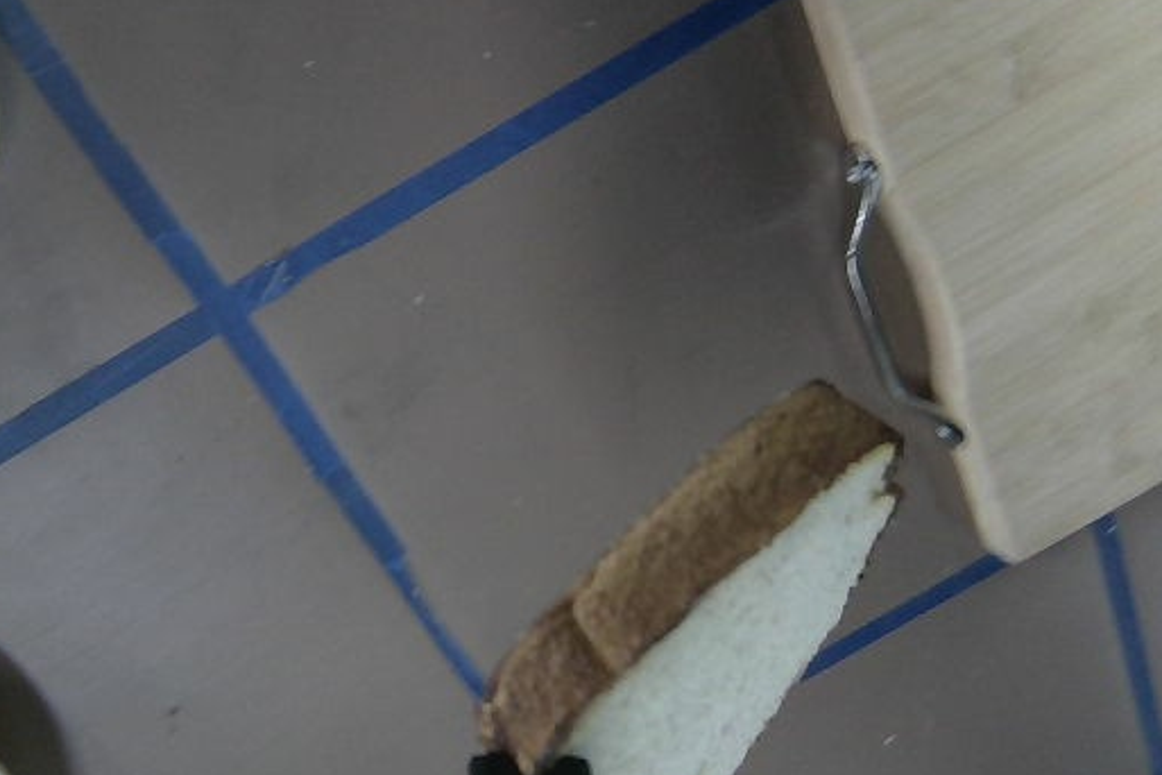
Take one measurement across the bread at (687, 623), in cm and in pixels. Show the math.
Physical size: about 7.0 cm
Edges: (586, 758), (853, 403)
Size in the image = sqrt((853 - 586)^2 + (758 - 403)^2) = 444 px
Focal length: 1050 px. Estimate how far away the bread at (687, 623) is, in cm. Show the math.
Depth = focal length * physical size / size in the image = 1050 * 7.0 / 444 = 16.6 cm
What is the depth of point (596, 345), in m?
0.33
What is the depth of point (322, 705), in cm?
36.7
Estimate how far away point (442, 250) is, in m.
0.31
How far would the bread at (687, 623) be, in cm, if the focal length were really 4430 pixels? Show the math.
Depth = focal length * physical size / size in the image = 4430 * 7.0 / 444 = 69.8 cm
